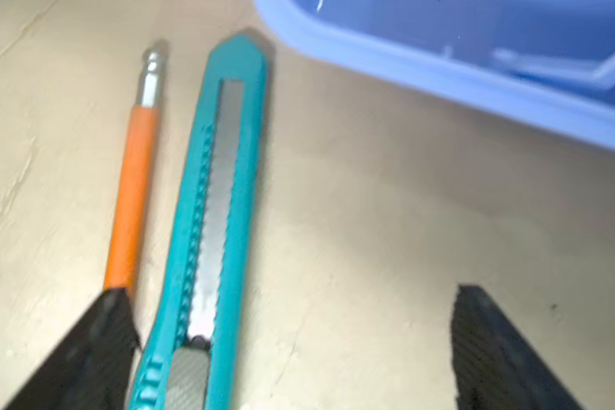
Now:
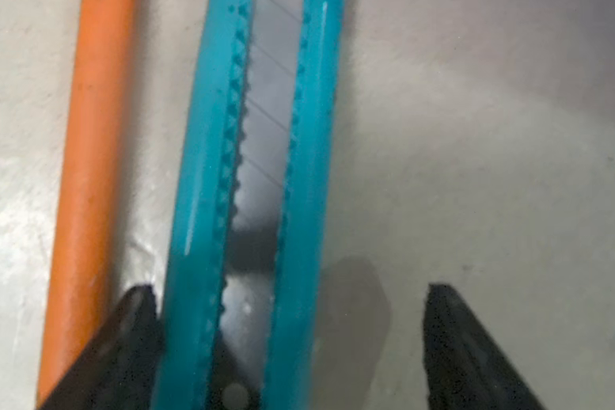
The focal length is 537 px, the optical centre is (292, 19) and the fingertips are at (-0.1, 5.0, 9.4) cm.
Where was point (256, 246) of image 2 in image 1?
[212, 258]
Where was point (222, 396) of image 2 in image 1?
[190, 339]
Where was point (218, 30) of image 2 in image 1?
[196, 140]
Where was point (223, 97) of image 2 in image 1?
[197, 176]
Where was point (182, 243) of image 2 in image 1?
[172, 256]
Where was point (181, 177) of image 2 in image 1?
[174, 220]
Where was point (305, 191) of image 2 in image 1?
[236, 228]
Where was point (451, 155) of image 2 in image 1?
[323, 209]
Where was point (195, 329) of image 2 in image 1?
[177, 303]
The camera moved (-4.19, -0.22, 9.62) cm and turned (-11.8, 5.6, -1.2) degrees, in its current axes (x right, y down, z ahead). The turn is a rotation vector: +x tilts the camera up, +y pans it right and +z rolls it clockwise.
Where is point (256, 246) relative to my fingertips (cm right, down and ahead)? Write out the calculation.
Same point in image 1: (212, 258)
Lens distortion: small, but non-square pixels can throw off triangulation
Depth ≈ 10.2 cm
Right of the camera ≈ -0.7 cm
Down from the camera ≈ 4.0 cm
Offset = (right, down, depth) - fingertips = (-0.7, 4.0, 10.2) - (-0.1, 5.0, 9.4) = (-0.6, -1.0, 0.8) cm
Would the fingertips close on that exact spot? maybe
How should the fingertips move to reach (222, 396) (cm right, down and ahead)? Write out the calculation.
Same point in image 1: (190, 339)
Lens distortion: small
With the camera's turn undone = (190, 339) rotated by (11.8, -5.6, 1.2) degrees = (141, 207)
Shift in y = 207 - 396 = -189 px
Pixels from centre = 207 - 19 = 188 px
Depth = (focal length · move down - pixels from centre · move ahead) / shift = (537 · (-0.22) - 188 · 9.62) / (-189) = (-118.14 - 1808.56) / (-189) = -1926.7 / (-189) = 10.2 cm
Right of the camera ≈ -1.3 cm
Down from the camera ≈ 6.7 cm
Offset = (right, down, depth) - fingertips = (-1.3, 6.7, 10.2) - (-0.1, 5.0, 9.4) = (-1.2, 1.7, 0.8) cm
Would the fingertips close on that exact spot? no
